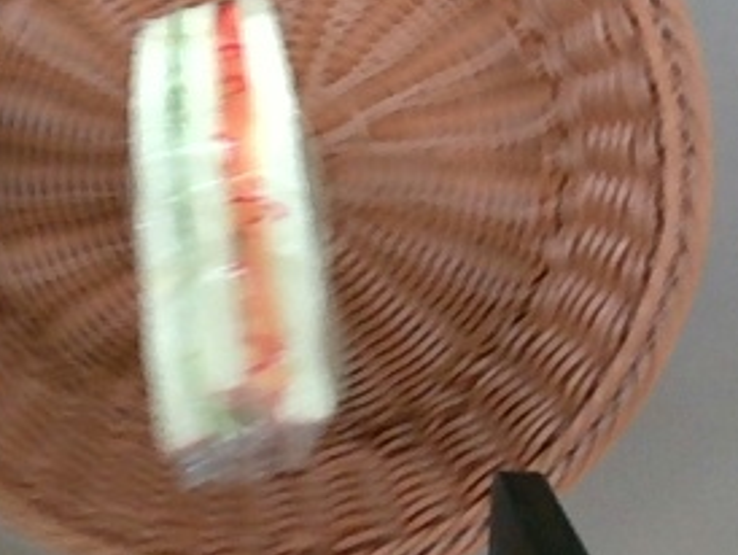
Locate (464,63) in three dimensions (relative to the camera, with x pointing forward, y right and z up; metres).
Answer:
(0.374, 0.034, 0.077)

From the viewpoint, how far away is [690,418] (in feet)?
1.39

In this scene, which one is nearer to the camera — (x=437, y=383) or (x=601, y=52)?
(x=601, y=52)

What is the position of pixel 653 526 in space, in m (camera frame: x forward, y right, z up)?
(0.436, 0.110, -0.096)

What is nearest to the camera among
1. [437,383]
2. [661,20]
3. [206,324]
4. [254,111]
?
[206,324]

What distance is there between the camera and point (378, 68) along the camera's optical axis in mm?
372

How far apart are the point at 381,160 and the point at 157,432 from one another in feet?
0.44

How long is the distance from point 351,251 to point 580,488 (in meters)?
0.13

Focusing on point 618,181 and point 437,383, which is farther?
point 437,383

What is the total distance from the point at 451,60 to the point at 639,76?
6.8 cm

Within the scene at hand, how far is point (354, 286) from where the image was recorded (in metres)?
0.39

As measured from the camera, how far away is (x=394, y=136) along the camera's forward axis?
0.38 m

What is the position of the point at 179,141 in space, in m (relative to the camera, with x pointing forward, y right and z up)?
(0.305, -0.057, 0.040)

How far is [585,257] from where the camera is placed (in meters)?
0.38

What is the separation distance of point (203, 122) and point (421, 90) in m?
0.10

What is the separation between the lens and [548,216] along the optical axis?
1.275ft

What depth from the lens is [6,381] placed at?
0.38 metres

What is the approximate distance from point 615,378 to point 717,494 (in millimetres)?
107

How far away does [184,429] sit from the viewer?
0.28 meters

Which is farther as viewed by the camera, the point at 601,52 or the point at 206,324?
the point at 601,52

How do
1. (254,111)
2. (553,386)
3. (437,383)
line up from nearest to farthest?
(254,111)
(553,386)
(437,383)

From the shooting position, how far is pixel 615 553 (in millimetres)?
439

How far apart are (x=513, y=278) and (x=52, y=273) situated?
6.74 inches
